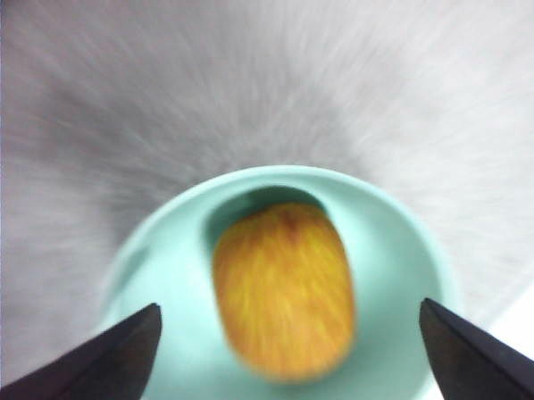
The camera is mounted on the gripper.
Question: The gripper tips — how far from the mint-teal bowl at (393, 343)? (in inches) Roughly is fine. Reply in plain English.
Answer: The gap from the gripper tips to the mint-teal bowl at (393, 343) is around 4 inches.

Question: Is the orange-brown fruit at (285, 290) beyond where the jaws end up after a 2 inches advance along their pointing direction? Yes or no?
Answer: no

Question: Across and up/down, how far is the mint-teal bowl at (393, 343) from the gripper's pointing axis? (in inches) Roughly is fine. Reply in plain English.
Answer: The alignment correction needed for the mint-teal bowl at (393, 343) in the end effector's frame is 2 inches to the right and 2 inches down.

